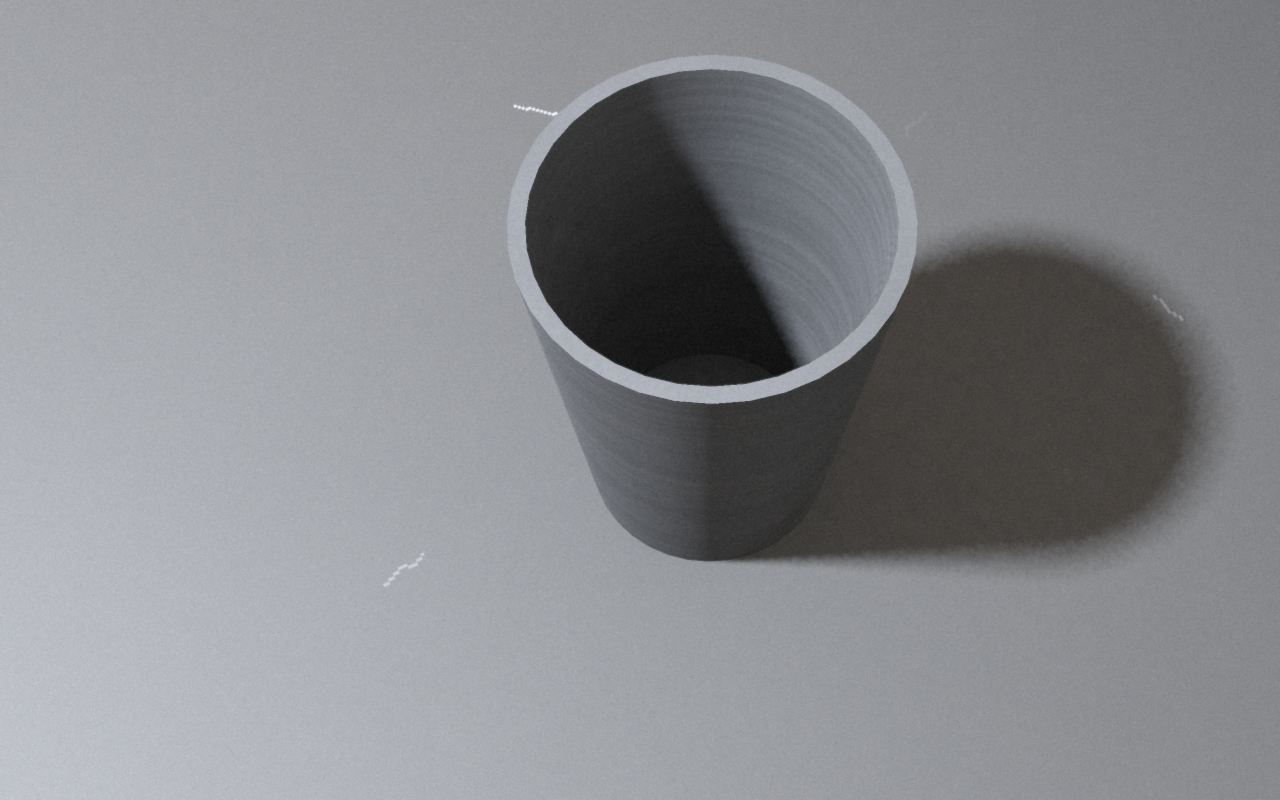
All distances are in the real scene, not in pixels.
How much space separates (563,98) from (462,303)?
0.055m

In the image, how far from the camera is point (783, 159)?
36.4 centimetres

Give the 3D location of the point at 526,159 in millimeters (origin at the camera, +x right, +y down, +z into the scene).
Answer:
(-19, -40, 343)

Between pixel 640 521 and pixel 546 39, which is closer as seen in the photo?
pixel 640 521

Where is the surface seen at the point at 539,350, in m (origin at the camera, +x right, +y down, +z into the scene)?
(-0.021, -0.010, 0.425)

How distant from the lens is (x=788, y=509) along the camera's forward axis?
386mm

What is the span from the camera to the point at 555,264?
36.0 centimetres

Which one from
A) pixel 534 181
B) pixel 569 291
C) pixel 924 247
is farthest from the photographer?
pixel 924 247

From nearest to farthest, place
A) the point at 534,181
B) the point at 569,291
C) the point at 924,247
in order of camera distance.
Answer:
the point at 534,181
the point at 569,291
the point at 924,247

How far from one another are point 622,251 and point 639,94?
0.039 metres

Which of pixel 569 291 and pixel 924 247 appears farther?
pixel 924 247

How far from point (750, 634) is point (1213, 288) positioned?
0.404 ft

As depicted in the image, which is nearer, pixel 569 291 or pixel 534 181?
pixel 534 181

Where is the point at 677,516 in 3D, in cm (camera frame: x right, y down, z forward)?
(0.7, 2.1, 37.8)

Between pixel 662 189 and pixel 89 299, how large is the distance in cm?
13.4

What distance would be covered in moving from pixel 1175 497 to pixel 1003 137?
3.53 inches

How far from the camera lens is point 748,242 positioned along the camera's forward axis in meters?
0.387

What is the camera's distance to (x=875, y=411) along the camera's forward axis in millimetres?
416

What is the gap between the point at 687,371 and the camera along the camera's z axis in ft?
1.369

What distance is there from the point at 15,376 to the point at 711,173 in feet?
0.508

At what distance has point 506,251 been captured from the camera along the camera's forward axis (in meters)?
0.436

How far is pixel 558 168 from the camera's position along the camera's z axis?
34.9 cm

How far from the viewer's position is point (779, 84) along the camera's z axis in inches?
13.77
